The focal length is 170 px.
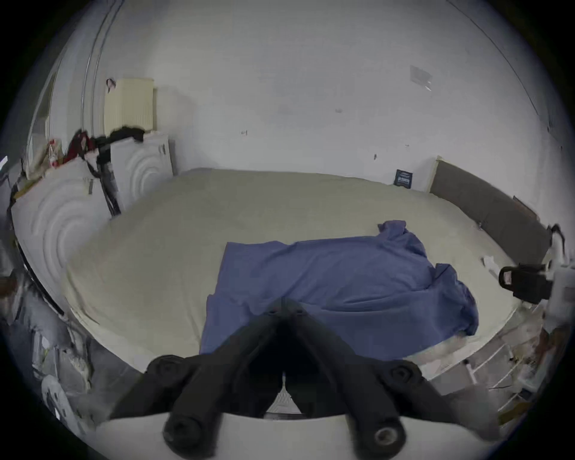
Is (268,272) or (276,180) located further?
(276,180)

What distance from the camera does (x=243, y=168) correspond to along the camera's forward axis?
1.232 meters

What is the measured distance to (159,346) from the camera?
200mm

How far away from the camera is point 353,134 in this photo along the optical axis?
1053 mm

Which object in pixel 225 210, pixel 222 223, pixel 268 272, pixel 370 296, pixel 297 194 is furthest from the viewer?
pixel 297 194

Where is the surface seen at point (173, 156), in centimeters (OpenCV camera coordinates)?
(-99.8, -64.5, 117.2)

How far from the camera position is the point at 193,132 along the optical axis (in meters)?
1.068

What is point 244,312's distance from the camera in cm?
28.4

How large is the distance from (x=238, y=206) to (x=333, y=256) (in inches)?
16.10

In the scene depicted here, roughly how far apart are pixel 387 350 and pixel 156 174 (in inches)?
56.67

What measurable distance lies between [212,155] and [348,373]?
1.446m

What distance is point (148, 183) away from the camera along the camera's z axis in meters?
0.853

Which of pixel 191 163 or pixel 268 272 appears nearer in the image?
pixel 268 272

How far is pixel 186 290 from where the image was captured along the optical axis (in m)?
0.311

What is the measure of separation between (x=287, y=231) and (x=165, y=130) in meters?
1.457

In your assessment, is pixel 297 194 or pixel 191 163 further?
pixel 191 163

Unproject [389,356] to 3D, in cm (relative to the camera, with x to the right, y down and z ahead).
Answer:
(17.5, 21.6, 20.2)

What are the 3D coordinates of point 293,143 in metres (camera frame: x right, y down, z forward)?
(0.040, -0.627, 1.121)

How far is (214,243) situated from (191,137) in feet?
3.838

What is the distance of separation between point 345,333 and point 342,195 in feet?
2.272

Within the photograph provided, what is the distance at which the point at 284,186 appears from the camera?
0.861m

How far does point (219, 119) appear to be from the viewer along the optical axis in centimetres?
102.6

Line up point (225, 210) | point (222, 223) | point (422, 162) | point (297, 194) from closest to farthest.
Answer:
point (222, 223) → point (225, 210) → point (297, 194) → point (422, 162)
